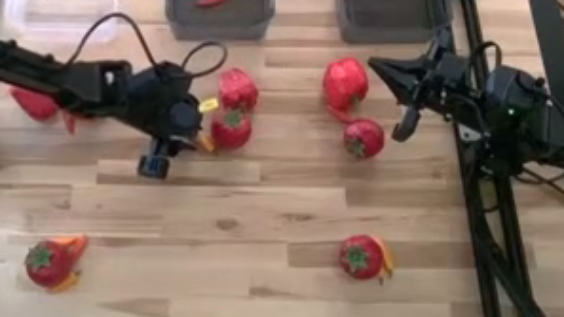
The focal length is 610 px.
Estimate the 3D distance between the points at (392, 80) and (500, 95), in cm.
16.1
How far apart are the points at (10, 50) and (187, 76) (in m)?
0.323
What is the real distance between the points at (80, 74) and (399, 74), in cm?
46.4
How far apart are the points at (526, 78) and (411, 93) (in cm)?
15.2
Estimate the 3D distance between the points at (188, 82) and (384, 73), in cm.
30.8
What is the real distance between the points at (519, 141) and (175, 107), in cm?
49.4
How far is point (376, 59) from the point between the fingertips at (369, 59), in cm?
1.2
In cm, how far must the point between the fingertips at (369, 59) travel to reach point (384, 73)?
3.1
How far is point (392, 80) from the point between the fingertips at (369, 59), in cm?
4.6
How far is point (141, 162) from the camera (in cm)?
97.1
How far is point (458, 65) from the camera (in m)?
0.826
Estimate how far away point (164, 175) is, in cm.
95.3
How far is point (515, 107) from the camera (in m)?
0.786
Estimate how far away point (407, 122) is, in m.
0.849
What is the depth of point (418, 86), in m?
0.894
